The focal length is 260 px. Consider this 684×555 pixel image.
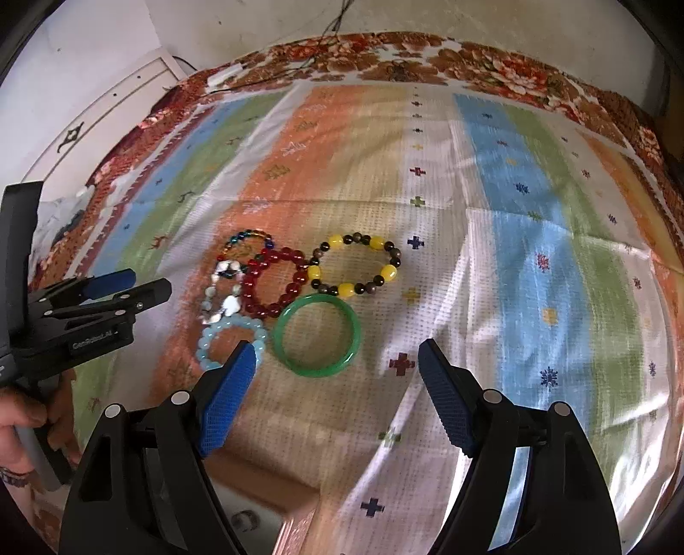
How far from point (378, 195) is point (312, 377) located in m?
0.20

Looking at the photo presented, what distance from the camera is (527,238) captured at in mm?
226

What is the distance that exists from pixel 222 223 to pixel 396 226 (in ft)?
0.68

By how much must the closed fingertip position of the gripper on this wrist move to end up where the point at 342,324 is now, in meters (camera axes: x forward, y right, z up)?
(0.088, 0.000, -0.001)

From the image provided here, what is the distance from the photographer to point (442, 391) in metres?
0.08

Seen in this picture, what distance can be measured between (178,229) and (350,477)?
1.140 ft

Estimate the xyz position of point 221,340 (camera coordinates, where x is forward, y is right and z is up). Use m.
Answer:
(0.220, -0.110, -0.055)

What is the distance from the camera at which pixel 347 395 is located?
18.5 cm

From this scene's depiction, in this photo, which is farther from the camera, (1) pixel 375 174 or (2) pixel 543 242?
(1) pixel 375 174

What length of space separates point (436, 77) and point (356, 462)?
76.4 cm

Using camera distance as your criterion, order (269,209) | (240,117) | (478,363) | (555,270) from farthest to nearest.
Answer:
(240,117), (269,209), (555,270), (478,363)

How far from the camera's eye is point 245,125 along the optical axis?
1.455ft

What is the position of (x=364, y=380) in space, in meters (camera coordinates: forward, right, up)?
(0.190, 0.018, -0.077)

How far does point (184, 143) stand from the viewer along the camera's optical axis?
46.8 centimetres

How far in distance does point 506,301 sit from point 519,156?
10.30 inches

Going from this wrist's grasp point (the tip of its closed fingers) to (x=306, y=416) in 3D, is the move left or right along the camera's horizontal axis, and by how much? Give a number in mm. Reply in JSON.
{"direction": "left", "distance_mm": 27}

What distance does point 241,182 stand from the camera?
33.8cm

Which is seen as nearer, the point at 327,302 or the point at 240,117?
the point at 327,302

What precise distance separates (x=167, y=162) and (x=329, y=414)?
0.57 meters

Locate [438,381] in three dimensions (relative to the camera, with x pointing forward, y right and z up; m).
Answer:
(0.086, 0.035, -0.037)

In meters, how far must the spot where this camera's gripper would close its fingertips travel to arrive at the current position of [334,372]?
0.07

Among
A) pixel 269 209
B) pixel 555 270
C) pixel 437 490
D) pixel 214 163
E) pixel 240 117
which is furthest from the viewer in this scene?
pixel 240 117

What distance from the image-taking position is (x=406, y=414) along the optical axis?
0.555 ft

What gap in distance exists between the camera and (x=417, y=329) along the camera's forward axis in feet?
0.67

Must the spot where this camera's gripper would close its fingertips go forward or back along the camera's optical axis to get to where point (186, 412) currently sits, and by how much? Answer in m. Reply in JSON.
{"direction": "back", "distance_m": 0.067}

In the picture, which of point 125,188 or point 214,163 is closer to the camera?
point 214,163

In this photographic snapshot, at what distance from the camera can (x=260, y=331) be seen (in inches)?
8.59
